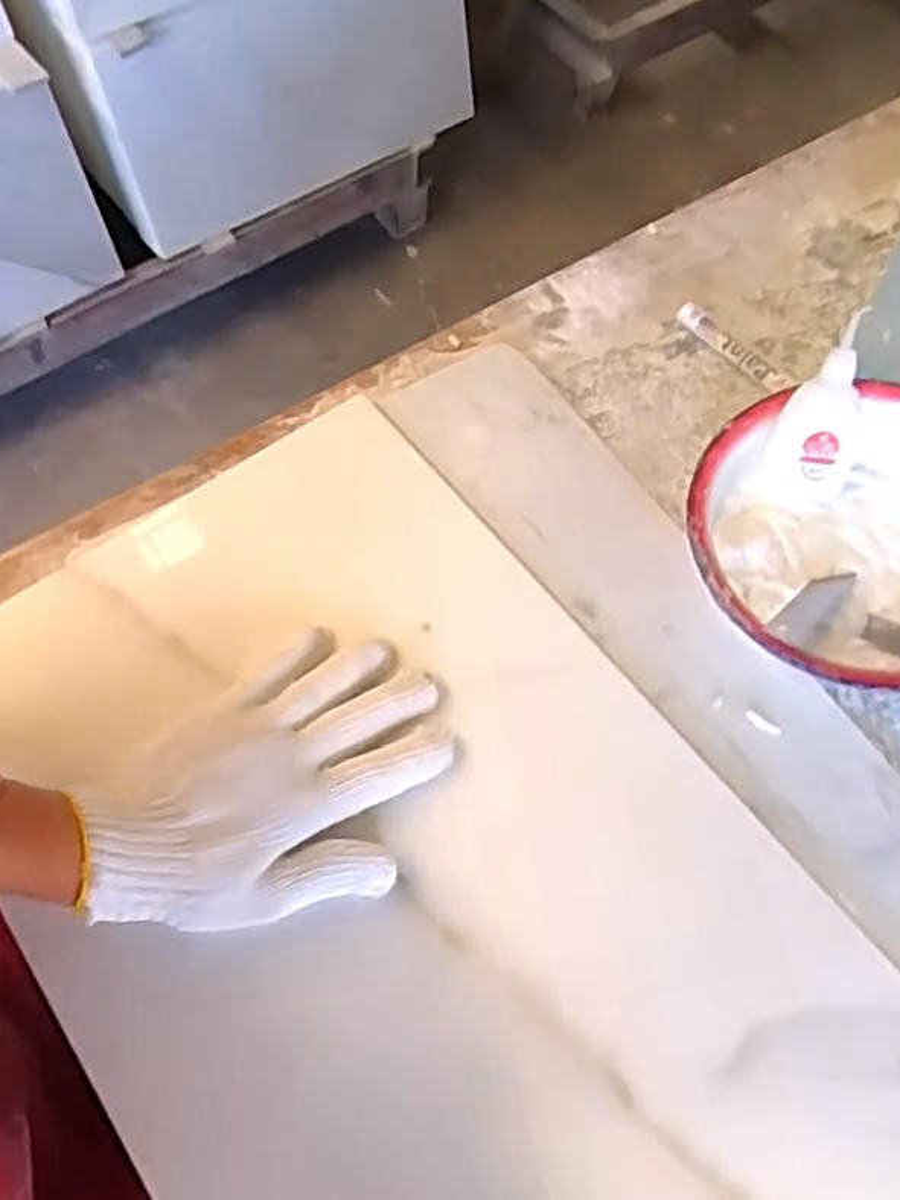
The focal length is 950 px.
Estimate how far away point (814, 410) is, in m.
0.492
